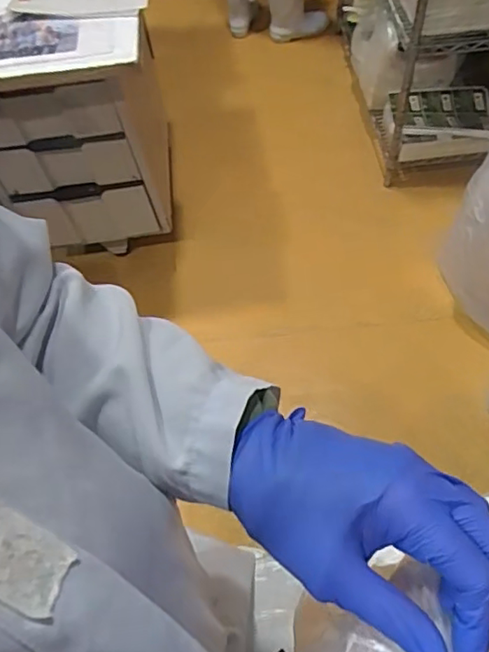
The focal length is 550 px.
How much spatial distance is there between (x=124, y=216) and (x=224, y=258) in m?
0.425

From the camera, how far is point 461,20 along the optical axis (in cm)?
131.6

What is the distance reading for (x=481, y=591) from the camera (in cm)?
24.9

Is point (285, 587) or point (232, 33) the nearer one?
point (285, 587)

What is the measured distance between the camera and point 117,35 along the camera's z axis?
3.480ft

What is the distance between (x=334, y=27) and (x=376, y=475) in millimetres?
2180

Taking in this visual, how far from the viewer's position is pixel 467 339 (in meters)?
1.457

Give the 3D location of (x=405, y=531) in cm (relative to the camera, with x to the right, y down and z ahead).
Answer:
(7.4, 9.3, 25.6)

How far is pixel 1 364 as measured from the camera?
8.20 inches

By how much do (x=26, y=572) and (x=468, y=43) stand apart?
1.538m

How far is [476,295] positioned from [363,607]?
4.304 feet

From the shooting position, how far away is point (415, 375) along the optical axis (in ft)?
4.903

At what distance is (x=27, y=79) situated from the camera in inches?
42.11

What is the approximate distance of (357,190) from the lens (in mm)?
1813

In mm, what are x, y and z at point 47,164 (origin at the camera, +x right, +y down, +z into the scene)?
(-454, -381, 1304)

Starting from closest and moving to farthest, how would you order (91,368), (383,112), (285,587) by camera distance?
1. (91,368)
2. (285,587)
3. (383,112)

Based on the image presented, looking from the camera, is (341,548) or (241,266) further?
(241,266)

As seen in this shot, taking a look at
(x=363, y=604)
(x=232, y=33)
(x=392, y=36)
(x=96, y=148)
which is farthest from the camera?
(x=232, y=33)

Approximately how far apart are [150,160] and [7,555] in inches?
65.96

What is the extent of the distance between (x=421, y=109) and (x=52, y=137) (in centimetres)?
110.4

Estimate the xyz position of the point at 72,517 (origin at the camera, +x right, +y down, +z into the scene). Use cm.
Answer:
(-5.8, 6.4, 20.4)

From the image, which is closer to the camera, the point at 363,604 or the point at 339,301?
the point at 363,604

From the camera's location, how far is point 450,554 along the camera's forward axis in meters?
0.251
